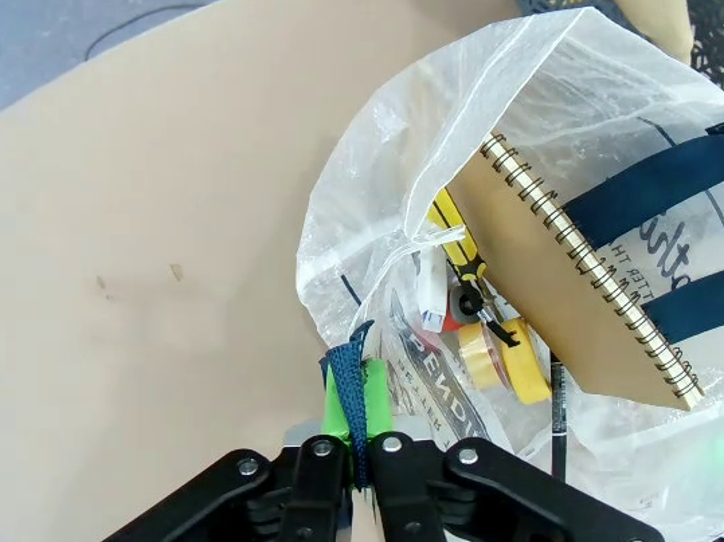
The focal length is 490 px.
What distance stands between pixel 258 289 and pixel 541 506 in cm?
28.3

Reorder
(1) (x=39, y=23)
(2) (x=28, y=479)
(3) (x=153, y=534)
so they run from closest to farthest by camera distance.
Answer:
1. (3) (x=153, y=534)
2. (2) (x=28, y=479)
3. (1) (x=39, y=23)

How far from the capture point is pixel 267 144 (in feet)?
1.144

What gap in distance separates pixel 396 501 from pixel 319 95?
1.074ft

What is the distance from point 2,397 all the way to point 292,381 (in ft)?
0.769

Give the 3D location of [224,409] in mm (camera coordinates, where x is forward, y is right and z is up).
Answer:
(332, -99, -100)

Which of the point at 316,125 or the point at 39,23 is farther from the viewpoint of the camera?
the point at 39,23

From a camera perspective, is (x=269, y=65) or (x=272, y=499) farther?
(x=269, y=65)

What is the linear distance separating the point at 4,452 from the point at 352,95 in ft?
1.309

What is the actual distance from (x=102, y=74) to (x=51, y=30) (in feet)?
3.925

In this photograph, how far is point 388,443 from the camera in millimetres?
109

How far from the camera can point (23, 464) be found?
0.967 feet

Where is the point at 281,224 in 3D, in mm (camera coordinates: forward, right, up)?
(348, -58, 33)

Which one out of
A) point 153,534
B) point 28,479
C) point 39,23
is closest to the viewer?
point 153,534

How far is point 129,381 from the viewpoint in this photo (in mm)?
319

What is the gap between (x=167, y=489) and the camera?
31.9 cm

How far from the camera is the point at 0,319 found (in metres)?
0.299

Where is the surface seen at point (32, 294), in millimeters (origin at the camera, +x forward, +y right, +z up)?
(307, -247, -18)

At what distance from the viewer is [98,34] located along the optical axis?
1135 mm

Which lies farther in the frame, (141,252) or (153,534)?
(141,252)

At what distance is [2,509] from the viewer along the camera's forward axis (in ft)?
0.935

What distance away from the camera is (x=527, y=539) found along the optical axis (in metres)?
0.085

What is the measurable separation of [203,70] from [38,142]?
0.144 metres
